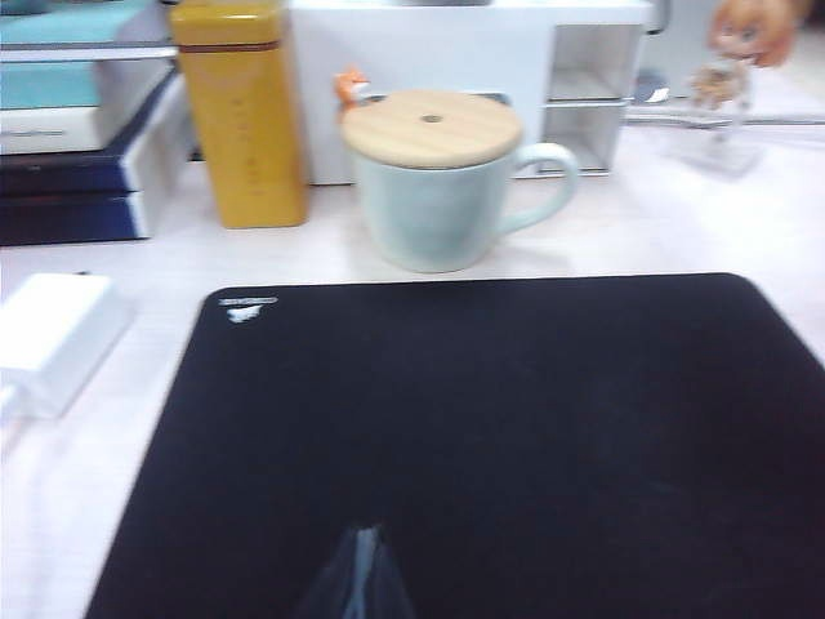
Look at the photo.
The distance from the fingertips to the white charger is 24.3 cm.
